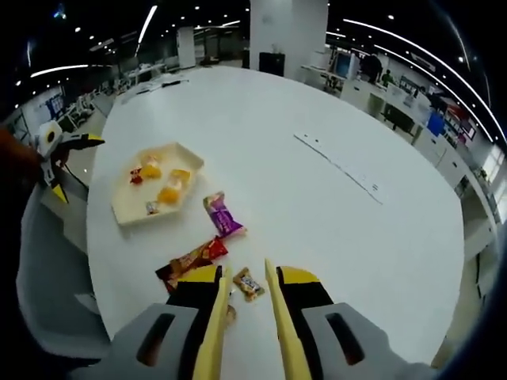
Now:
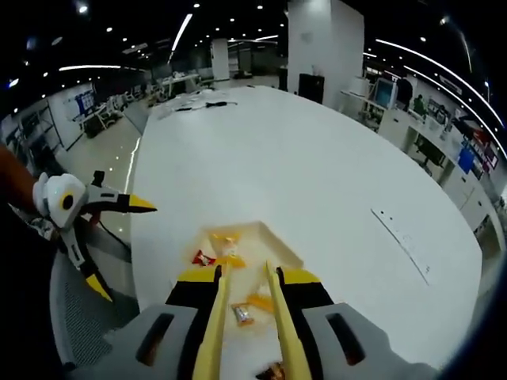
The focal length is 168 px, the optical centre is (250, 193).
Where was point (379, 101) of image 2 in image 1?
[340, 73]
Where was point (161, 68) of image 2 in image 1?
[128, 61]
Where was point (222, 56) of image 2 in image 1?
[188, 44]
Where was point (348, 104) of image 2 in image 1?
[310, 77]
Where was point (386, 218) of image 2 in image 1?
[311, 141]
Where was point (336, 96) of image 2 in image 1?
[297, 72]
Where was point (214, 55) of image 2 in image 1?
[180, 43]
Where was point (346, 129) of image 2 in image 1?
[288, 88]
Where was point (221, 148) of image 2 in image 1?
[166, 111]
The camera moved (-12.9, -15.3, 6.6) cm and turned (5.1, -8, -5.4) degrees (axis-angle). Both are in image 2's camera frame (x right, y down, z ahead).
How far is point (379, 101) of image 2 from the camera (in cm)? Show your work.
Match in image 1: (340, 73)
Lens distortion: too large to triangulate
Estimated depth ~ 148.9 cm
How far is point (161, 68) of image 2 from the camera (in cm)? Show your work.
Match in image 1: (128, 61)
Lens distortion: too large to triangulate
Estimated depth ~ 379.8 cm
